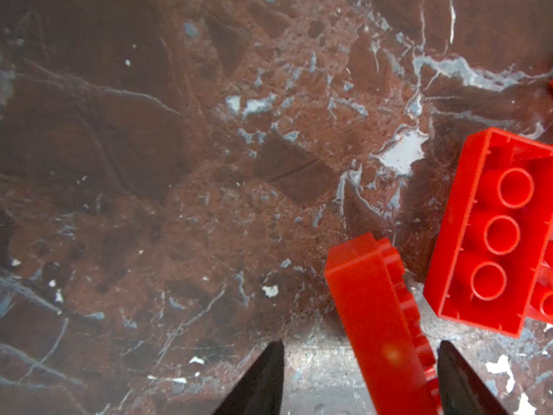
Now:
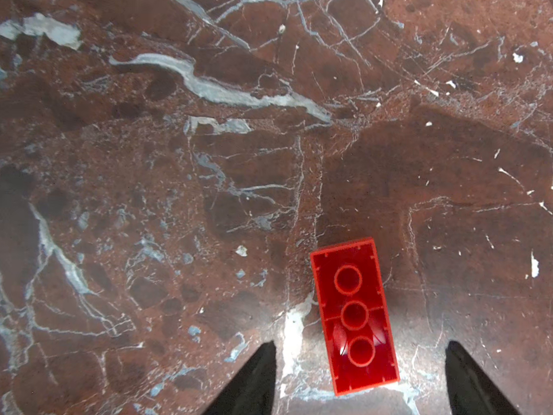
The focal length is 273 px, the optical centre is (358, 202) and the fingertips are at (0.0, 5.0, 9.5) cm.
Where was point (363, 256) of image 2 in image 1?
out of view
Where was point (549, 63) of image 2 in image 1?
[315, 279]
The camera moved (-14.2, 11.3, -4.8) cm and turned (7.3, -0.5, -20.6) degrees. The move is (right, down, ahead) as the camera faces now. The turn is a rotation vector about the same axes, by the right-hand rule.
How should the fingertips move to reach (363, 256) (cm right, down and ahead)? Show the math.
Same point in image 1: out of view, so can't triangulate
Depth ≈ 13.1 cm
Right of the camera ≈ 0.2 cm
Down from the camera ≈ 2.4 cm
Offset = (right, down, depth) − fingertips = (0.2, 2.4, 13.1) − (0.0, 5.0, 9.5) = (0.2, -2.6, 3.6) cm
Between the fingers? no
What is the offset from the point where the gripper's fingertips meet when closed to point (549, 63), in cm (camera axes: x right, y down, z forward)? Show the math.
Same point in image 1: (315, 279)
Lens distortion: small
Corrected for the turn = (315, 279) rotated by (-7.3, 0.5, 20.6) degrees = (284, 296)
Disparity in x = 284 − 549 = -265 px
Pixels from centre = 284 − 358 = -74 px
Depth = (focal length × move right − pixels from centre × move ahead) / disparity = (273 × (-14.2) − (-74) × (-4.8)) / (-265) = (-3876.6 − 355.2) / (-265) = -4231.8 / (-265) = 16.0 cm
Right of the camera ≈ 11.2 cm
Down from the camera ≈ -7.7 cm
Offset = (right, down, depth) − fingertips = (11.2, -7.7, 16.0) − (0.0, 5.0, 9.5) = (11.2, -12.7, 6.5) cm
Between the fingers? no
